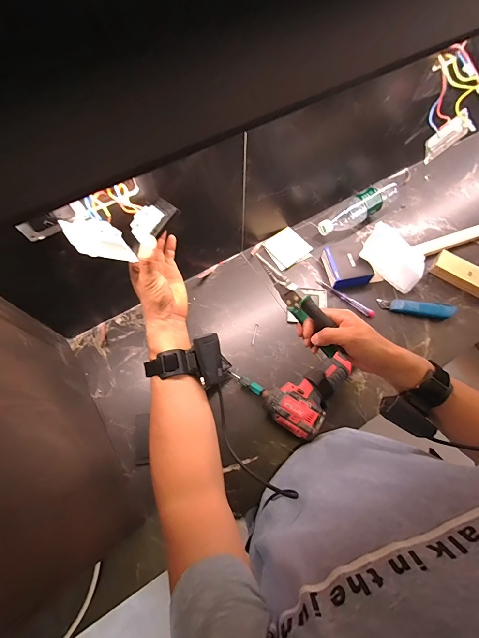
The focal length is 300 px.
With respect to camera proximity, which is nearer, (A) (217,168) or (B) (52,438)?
(B) (52,438)

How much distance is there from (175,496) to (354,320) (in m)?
0.32

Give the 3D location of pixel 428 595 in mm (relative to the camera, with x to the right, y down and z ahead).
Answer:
(119, 175, 188)

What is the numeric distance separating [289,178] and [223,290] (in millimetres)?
313

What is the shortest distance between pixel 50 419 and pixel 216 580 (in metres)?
0.30

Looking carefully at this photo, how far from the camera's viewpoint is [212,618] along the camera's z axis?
221 mm

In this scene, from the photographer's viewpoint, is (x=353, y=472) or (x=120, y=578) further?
(x=120, y=578)

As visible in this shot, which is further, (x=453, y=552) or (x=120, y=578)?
(x=120, y=578)

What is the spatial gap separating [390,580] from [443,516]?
0.07 m

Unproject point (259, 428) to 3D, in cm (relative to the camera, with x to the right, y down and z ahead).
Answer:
(3.8, 21.1, 57.6)

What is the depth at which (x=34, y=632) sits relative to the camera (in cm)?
44.0

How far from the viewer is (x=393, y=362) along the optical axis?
0.40m

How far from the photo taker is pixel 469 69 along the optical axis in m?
0.57

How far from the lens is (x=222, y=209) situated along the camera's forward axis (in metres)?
0.56

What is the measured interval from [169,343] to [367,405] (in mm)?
409

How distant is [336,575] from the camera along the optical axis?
0.742ft

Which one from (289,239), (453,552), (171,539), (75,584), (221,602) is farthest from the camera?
(289,239)

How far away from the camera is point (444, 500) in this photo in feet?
0.84

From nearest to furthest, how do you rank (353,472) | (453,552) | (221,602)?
(453,552) → (221,602) → (353,472)

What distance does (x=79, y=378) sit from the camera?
0.57m

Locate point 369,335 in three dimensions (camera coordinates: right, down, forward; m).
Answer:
(0.177, 0.023, 0.406)

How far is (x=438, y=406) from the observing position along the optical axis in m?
0.40
